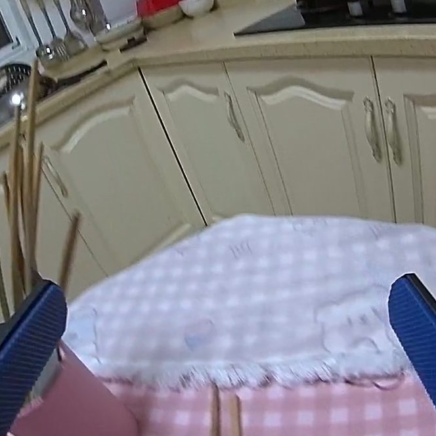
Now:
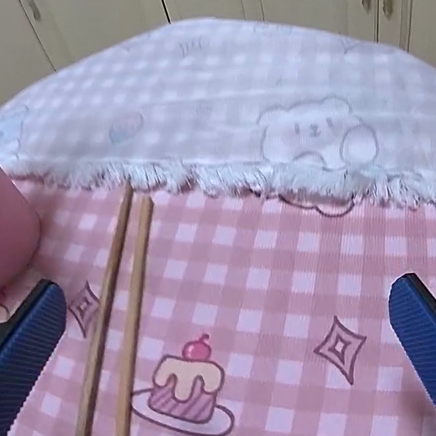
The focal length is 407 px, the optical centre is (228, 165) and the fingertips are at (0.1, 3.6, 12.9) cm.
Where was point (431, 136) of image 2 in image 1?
out of view
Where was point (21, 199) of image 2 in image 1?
[113, 398]
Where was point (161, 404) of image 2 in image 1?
out of view
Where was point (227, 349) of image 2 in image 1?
out of view
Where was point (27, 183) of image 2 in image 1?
[115, 385]
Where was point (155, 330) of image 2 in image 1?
out of view
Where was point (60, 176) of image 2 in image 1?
[148, 379]
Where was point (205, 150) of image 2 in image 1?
[274, 349]
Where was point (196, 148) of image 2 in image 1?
[266, 348]
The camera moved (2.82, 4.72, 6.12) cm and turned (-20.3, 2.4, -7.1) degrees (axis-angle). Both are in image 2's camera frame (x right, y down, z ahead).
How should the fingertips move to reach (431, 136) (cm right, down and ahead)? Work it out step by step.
Match in image 1: out of view, so can't triangulate
Estimated depth ≈ 24.4 cm
Right of the camera ≈ 13.3 cm
Down from the camera ≈ -1.9 cm
Offset = (right, down, depth) - fingertips = (13.3, -1.9, 24.4) - (0.1, 3.6, 12.9) = (13.2, -5.5, 11.5) cm
Is that point where the fingertips would close? no
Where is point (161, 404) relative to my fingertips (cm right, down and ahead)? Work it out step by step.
Match in image 1: out of view, so can't triangulate
Estimated depth ≈ 17.4 cm
Right of the camera ≈ -3.3 cm
Down from the camera ≈ 11.8 cm
Offset = (right, down, depth) - fingertips = (-3.3, 11.8, 17.4) - (0.1, 3.6, 12.9) = (-3.4, 8.2, 4.5) cm
Is that point where the fingertips would close? no
